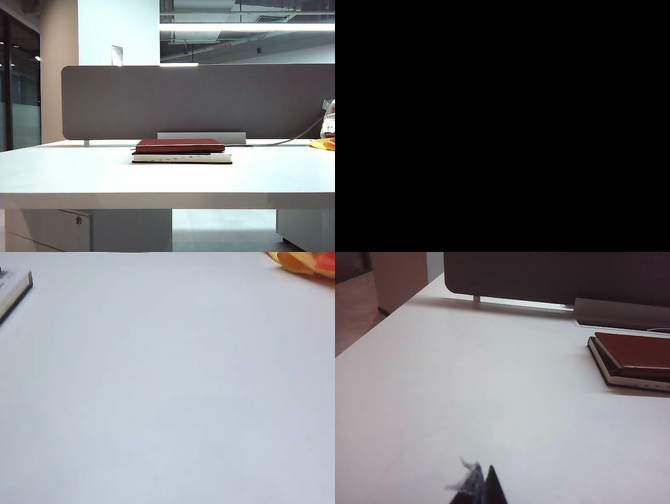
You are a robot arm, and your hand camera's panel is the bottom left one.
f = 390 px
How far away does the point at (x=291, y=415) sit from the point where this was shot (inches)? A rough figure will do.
around 13 in

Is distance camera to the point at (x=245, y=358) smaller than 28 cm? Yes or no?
no

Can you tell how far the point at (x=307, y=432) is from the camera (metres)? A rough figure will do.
around 0.31 m

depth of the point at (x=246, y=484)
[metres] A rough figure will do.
around 0.26 m

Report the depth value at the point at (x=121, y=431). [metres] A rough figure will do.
around 0.30 m

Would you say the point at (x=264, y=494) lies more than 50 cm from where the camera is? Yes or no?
no

